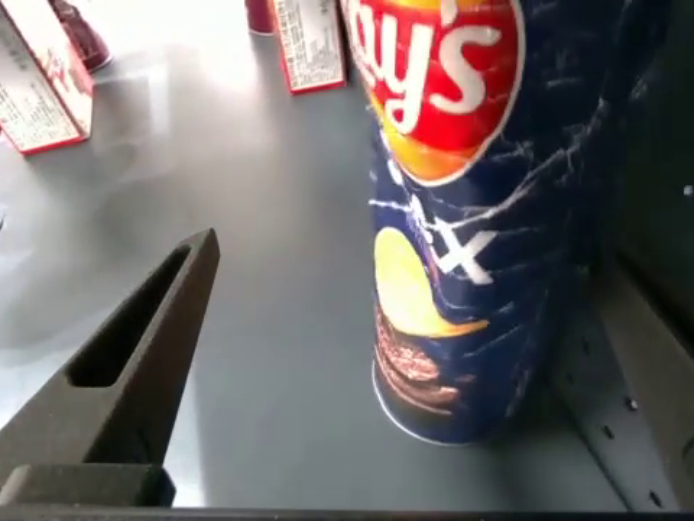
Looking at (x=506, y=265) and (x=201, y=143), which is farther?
(x=201, y=143)

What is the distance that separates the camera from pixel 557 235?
0.337ft

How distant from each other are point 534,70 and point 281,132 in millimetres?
310

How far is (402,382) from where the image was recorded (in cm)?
16.8

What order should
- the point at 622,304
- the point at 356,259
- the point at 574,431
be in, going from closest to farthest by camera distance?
the point at 622,304, the point at 574,431, the point at 356,259

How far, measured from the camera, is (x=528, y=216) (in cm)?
9.6

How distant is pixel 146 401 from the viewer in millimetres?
84

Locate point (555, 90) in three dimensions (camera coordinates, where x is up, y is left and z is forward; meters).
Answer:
(0.028, -0.034, 0.075)

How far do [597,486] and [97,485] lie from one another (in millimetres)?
190

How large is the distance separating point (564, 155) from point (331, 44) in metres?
0.318

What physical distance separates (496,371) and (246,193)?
23.0cm

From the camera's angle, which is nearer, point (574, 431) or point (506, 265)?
point (506, 265)

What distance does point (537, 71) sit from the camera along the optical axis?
0.239 ft

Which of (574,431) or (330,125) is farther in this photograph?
(330,125)

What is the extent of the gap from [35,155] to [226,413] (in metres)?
0.282

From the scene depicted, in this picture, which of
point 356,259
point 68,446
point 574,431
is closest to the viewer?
point 68,446

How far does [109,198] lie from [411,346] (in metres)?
0.275

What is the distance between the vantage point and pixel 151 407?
0.086 meters

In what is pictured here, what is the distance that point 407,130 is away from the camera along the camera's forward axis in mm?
90

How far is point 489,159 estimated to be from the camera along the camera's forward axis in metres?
0.086

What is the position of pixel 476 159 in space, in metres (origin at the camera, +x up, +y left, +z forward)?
(0.019, -0.024, 0.086)

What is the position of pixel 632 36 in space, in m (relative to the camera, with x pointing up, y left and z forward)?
(0.036, -0.046, 0.073)

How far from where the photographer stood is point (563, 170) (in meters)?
0.088
